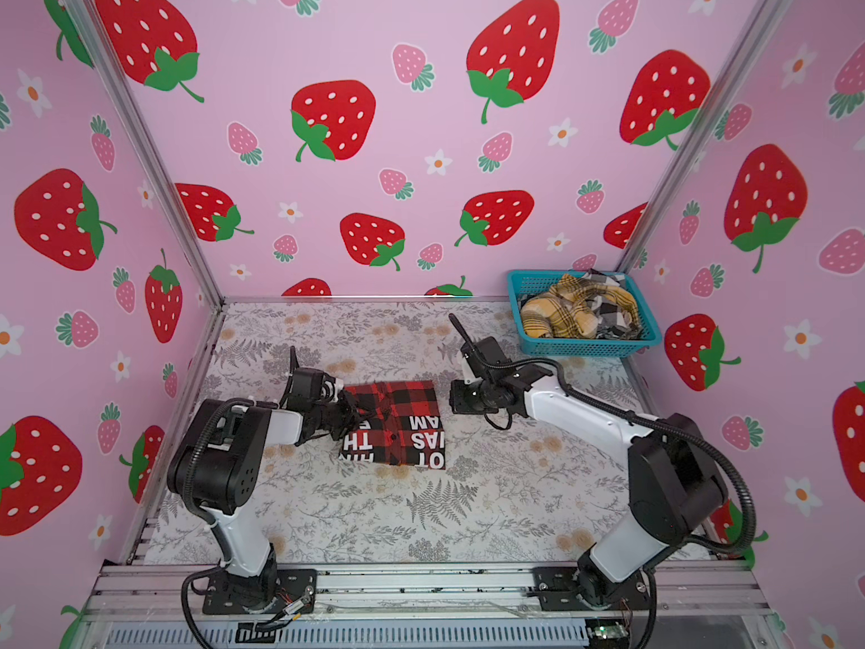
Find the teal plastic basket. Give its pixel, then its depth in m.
(556, 309), 1.061 m
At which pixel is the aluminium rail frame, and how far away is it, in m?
(485, 605), 0.742 m
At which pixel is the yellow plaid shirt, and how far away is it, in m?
(572, 309), 1.076 m
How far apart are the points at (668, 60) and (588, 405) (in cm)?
72.3
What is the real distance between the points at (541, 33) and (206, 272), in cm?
97.9
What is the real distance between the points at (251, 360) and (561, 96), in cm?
108.3
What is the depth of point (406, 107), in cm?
85.7
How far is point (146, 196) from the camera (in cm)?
92.7
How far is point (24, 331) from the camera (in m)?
0.61
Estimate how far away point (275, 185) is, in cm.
99.4
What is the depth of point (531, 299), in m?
1.10
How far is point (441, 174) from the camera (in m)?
0.98
